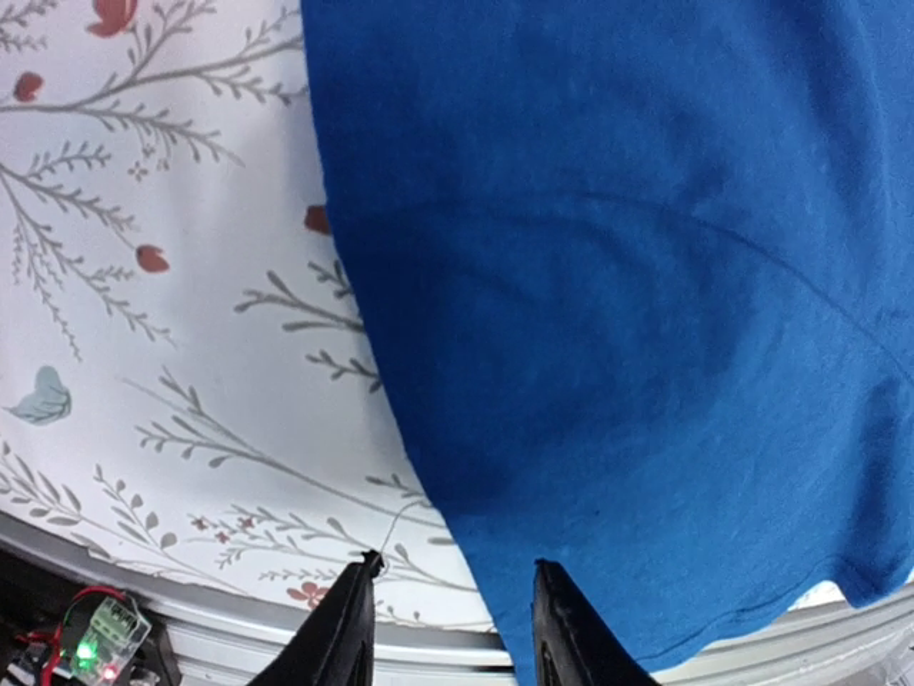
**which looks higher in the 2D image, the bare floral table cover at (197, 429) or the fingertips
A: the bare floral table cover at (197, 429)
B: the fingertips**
A

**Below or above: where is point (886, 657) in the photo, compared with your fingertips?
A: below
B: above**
A

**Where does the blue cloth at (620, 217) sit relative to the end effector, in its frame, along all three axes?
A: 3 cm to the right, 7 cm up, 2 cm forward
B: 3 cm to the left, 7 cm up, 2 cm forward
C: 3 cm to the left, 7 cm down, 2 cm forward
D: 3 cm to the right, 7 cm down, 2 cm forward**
A

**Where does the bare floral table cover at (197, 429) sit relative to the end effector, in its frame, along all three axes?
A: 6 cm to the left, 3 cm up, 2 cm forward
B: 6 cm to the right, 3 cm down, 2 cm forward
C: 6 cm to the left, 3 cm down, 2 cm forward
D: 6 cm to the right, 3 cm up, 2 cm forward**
A

